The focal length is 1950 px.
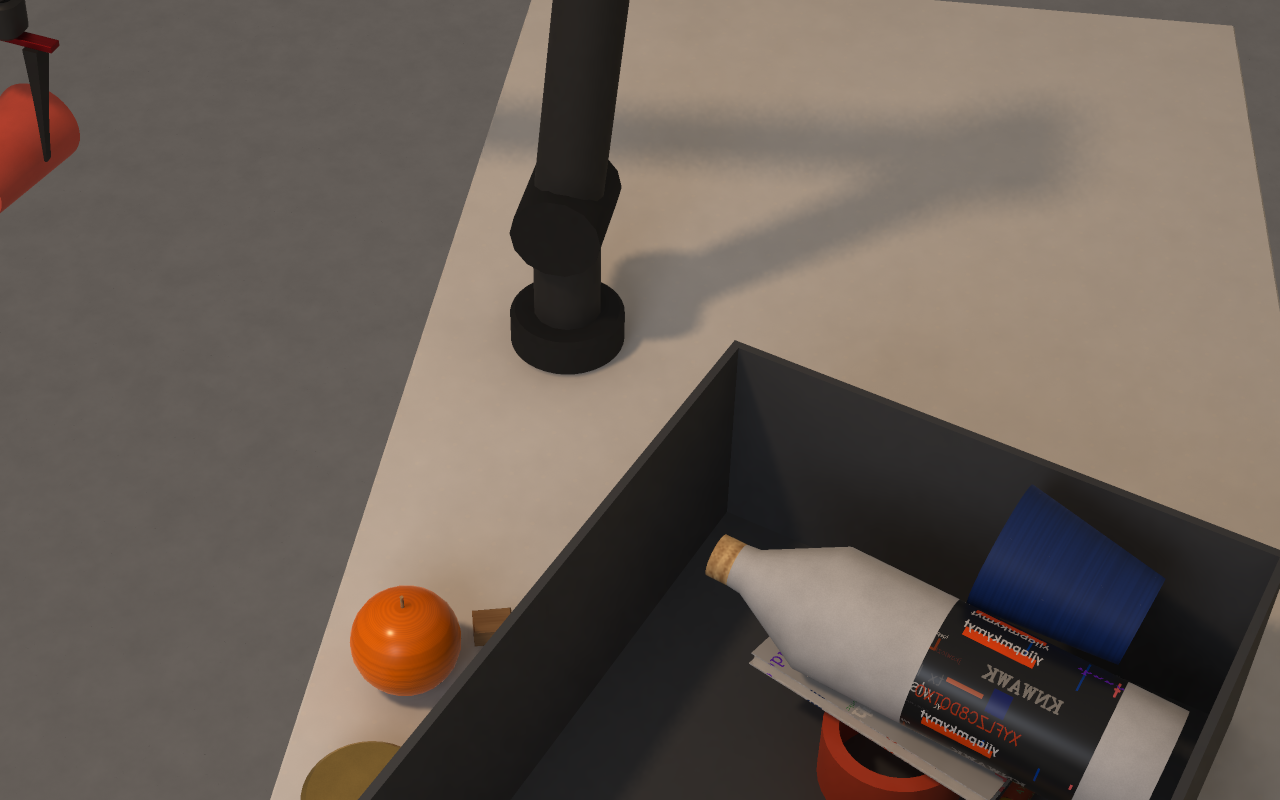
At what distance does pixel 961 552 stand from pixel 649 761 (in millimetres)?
268

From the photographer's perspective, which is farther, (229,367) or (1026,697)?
(229,367)

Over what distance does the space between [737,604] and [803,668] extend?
178mm

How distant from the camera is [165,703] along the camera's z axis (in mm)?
2459

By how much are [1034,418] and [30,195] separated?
2141mm

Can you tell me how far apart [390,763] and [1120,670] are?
1.798 ft

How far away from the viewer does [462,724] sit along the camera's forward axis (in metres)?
1.169

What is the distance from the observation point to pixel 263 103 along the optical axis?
3.420m

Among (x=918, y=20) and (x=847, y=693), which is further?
(x=918, y=20)

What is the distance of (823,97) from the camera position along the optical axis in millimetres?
1898

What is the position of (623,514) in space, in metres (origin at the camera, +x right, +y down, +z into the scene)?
(-0.011, 0.076, 1.286)

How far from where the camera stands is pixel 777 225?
1.749 metres

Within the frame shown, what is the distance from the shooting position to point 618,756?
1318 millimetres

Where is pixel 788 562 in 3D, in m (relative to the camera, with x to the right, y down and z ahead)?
(0.095, 0.104, 1.252)

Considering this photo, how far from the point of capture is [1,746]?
2406 millimetres

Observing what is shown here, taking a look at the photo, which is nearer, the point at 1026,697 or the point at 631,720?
the point at 1026,697

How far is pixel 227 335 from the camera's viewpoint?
297.1 centimetres

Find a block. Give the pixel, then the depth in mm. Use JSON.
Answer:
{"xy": [487, 623], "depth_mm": 1384}
